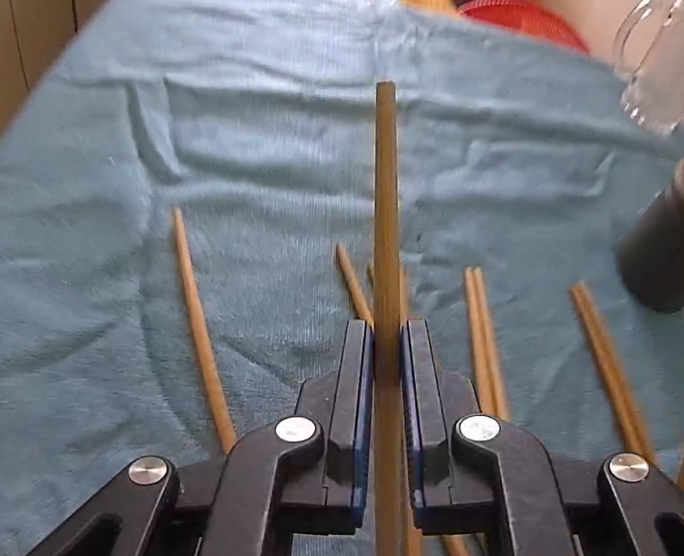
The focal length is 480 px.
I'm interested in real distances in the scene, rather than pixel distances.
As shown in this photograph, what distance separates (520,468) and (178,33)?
43.7cm

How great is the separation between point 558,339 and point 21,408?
0.300 m

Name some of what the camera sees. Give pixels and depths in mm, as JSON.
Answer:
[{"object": "blue cloth", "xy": [79, 315], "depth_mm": 226}, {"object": "single chopstick", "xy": [385, 198], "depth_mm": 150}]

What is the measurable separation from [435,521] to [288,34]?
1.415 feet

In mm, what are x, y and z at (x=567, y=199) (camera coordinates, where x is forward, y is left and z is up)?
(348, -179, 59)

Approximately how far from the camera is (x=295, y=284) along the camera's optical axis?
26.4 cm

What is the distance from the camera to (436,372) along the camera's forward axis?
0.103 metres

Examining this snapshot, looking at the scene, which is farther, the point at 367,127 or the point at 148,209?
the point at 367,127

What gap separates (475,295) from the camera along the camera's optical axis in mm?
279

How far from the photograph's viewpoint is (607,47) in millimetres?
784

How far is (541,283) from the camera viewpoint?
29.6 cm

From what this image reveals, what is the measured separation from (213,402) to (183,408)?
0.016 meters

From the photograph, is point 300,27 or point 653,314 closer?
point 653,314

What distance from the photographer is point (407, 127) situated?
359 millimetres

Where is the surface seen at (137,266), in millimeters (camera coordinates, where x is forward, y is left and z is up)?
(250, 113, 4)

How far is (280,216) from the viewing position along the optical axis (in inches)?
11.30

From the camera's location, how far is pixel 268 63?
1.228 feet

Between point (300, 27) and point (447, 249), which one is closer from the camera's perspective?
point (447, 249)
